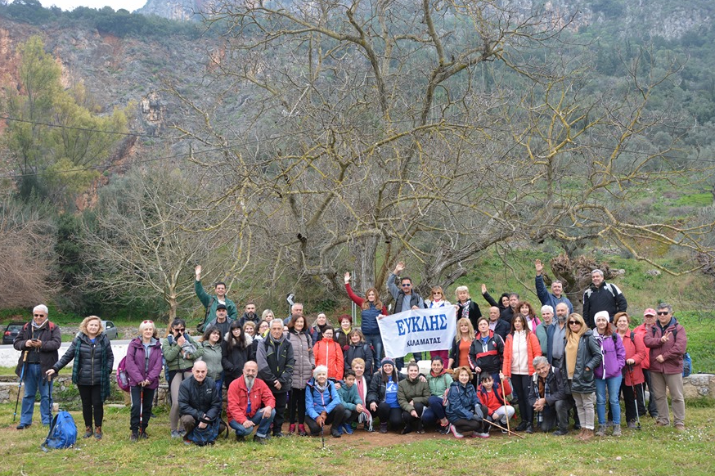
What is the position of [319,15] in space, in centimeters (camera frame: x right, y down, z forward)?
(-73, -425, 1223)

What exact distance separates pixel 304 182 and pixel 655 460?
9.13 meters

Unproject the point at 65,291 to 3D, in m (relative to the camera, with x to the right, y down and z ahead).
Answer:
(-14.56, 2.67, 31.74)

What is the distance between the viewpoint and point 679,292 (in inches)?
942

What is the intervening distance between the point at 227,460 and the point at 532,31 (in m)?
9.29

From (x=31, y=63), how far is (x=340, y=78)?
39049 millimetres

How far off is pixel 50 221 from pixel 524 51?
2659cm

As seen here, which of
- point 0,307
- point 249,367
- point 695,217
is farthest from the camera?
point 0,307

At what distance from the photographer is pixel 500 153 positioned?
13.1 metres

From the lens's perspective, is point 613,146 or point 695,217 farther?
point 695,217

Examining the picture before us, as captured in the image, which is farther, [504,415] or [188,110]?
[188,110]

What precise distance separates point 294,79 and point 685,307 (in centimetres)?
1845

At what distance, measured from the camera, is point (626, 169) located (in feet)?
43.6

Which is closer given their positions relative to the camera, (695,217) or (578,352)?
(578,352)

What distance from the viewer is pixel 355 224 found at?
13130 millimetres

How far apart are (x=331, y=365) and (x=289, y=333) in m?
0.86

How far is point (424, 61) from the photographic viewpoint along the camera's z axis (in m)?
14.7

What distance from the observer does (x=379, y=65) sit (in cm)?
1273

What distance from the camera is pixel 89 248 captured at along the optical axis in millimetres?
29217

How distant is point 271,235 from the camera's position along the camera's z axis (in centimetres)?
1295

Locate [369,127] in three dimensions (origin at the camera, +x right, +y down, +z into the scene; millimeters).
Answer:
(255, -2356, 13655)

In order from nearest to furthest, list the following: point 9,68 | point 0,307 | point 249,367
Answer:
point 249,367
point 0,307
point 9,68

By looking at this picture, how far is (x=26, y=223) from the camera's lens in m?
28.5
